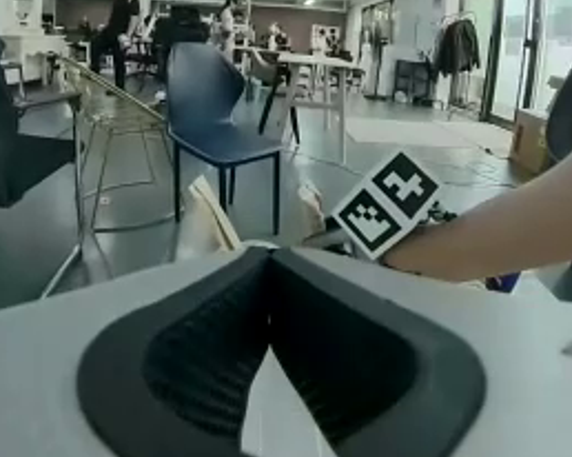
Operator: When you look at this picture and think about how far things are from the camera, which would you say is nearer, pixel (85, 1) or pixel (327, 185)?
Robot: pixel (327, 185)
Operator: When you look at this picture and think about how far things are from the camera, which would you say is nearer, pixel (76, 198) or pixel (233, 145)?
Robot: pixel (76, 198)
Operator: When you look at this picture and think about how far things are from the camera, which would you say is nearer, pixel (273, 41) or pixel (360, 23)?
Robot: pixel (273, 41)
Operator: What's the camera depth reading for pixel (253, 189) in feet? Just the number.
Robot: 6.6
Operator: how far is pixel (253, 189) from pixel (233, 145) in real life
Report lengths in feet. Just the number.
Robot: 2.1
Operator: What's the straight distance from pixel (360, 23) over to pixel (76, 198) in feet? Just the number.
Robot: 21.8
